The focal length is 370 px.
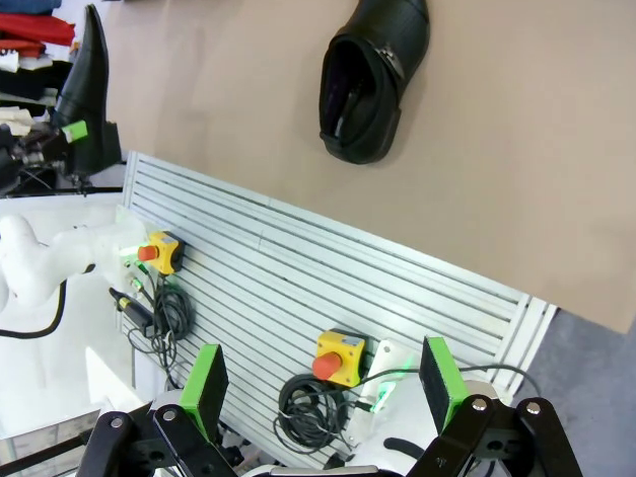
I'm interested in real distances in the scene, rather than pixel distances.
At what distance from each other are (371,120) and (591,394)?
1375 millimetres

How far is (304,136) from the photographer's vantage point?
0.489 metres

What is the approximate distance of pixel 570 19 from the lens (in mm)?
295

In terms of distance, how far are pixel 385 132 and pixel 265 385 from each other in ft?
1.982

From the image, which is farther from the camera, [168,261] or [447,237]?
[168,261]

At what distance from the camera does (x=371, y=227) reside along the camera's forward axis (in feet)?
1.494

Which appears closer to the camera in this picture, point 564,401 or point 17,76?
point 564,401

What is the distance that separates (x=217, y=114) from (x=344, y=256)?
31.9cm

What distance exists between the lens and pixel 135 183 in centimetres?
92.9

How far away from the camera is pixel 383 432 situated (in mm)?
425

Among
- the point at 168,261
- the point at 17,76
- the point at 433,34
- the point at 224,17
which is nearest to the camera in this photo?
the point at 433,34

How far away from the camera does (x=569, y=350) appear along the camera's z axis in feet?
3.555

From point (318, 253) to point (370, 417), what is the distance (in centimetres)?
31.3

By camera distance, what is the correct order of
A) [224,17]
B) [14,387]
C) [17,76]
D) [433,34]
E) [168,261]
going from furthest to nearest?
[14,387] > [17,76] > [168,261] > [224,17] > [433,34]

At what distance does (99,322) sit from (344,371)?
72.16 inches

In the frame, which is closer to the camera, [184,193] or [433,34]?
[433,34]

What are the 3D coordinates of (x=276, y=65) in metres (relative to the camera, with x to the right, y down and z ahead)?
(-0.061, -0.254, 0.499)

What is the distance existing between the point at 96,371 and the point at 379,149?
1.121m

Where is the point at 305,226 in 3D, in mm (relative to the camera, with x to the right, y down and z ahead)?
(-22, -22, 663)

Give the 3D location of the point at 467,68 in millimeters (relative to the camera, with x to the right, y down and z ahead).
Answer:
(171, -197, 371)

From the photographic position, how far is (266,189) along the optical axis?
0.531 m

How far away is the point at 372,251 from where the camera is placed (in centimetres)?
60.3

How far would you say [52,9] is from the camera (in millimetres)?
1209
